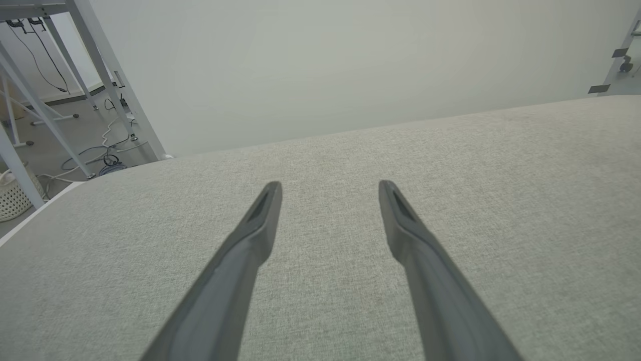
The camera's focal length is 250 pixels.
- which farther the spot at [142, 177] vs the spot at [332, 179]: the spot at [142, 177]
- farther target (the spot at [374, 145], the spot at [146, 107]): the spot at [146, 107]
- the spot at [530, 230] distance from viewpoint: 18.6 centimetres
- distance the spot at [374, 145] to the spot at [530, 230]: 18.4 centimetres
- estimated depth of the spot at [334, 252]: 19.0 centimetres
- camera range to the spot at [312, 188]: 25.6 centimetres
